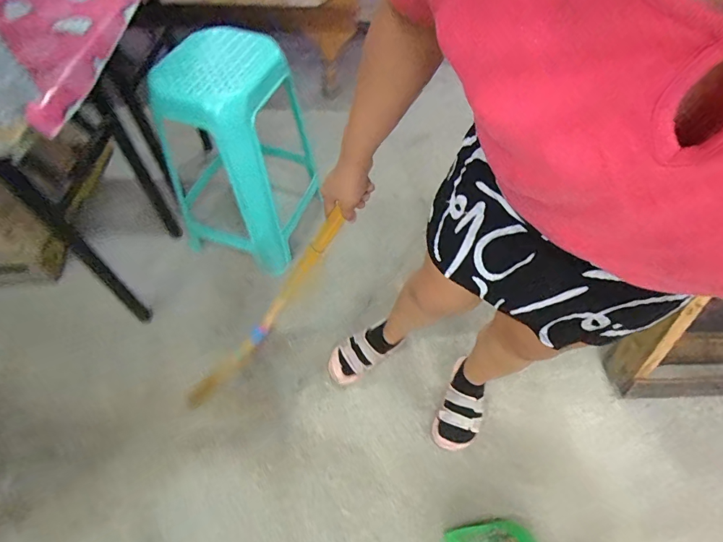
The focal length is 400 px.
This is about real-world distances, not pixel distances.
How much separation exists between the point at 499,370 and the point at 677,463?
629 millimetres

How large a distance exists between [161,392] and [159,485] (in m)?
0.263

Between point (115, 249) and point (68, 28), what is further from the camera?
point (115, 249)

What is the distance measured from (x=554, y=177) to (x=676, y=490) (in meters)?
1.213

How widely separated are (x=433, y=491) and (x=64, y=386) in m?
1.015

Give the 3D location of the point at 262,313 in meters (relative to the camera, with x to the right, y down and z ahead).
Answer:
(-0.324, 0.138, 1.310)

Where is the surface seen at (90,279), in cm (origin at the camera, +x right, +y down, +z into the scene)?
(-77.3, 2.4, 114.6)

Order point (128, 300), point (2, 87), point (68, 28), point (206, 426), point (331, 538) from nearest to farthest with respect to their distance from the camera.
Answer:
point (2, 87), point (68, 28), point (331, 538), point (206, 426), point (128, 300)

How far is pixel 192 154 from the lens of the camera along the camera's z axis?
148.4 cm

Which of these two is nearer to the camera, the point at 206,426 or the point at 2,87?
the point at 2,87

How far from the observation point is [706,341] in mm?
1151

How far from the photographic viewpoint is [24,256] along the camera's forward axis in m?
1.165

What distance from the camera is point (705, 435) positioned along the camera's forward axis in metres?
1.096

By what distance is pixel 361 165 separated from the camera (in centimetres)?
56.8

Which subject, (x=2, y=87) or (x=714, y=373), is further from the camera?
(x=714, y=373)

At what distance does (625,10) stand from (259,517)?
110.9cm

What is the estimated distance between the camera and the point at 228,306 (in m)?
1.297

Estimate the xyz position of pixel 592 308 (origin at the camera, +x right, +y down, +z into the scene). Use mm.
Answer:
(316, 52, 549)

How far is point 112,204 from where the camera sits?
56.21 inches

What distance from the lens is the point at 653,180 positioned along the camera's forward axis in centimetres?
21.2

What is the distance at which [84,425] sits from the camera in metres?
1.063

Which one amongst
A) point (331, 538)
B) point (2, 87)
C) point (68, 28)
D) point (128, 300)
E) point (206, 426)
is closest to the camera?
point (2, 87)

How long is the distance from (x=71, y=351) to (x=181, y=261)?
0.427m
